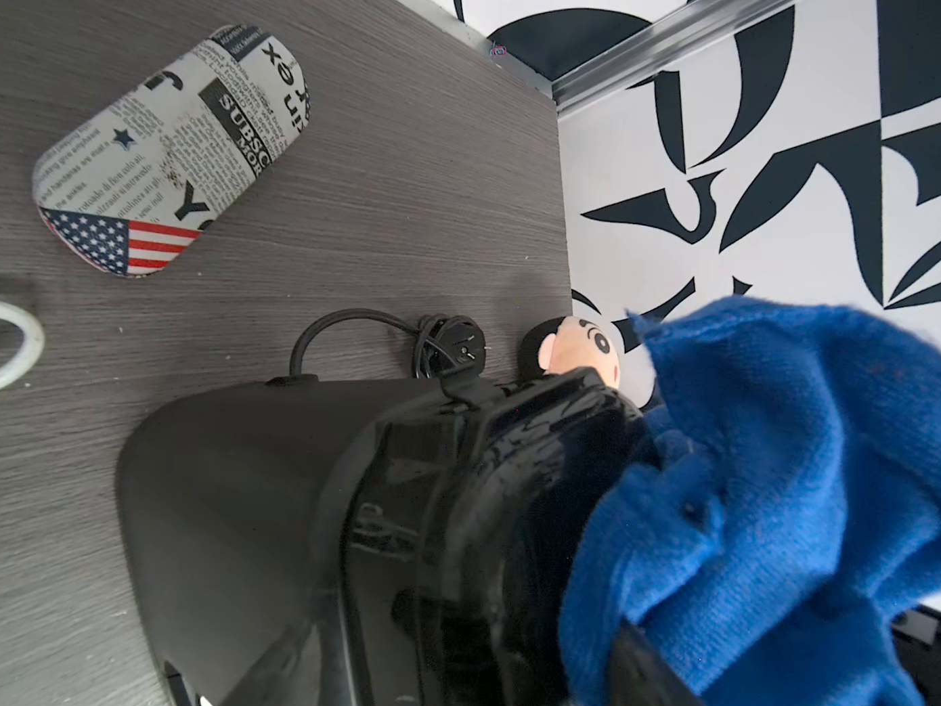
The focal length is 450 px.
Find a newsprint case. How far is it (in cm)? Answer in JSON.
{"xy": [181, 147], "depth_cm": 22.6}
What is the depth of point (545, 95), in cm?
56.5
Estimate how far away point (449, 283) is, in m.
0.42
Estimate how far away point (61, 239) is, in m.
0.22
